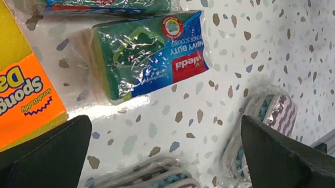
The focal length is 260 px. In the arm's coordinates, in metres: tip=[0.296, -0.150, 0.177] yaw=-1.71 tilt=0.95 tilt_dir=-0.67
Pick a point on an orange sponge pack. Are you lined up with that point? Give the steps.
Orange sponge pack: at (1, 88)
Going straight down, the gripper lands at: (82, 91)
Gap right in the picture ~ -0.075 m
Gap up in the picture ~ 0.014 m
Picture right, in the arm's axes = (cos(yaw), sin(yaw)) = (cos(-1.71), sin(-1.71)) = (-0.139, -0.990)
Picture up, in the arm's axes = (-sin(yaw), cos(yaw)) = (0.990, -0.139)
Move = gap right * picture right + gap up * picture up = -0.075 * (-0.139, -0.990) + 0.014 * (0.990, -0.139) = (0.024, 0.072) m
Goal = tip + move = (0.296, -0.150) + (0.024, 0.072) = (0.320, -0.078) m
Distance to move = sqrt(0.024**2 + 0.072**2) = 0.076 m
Lined up (within 0.02 m)? 0.076 >= 0.02, so no
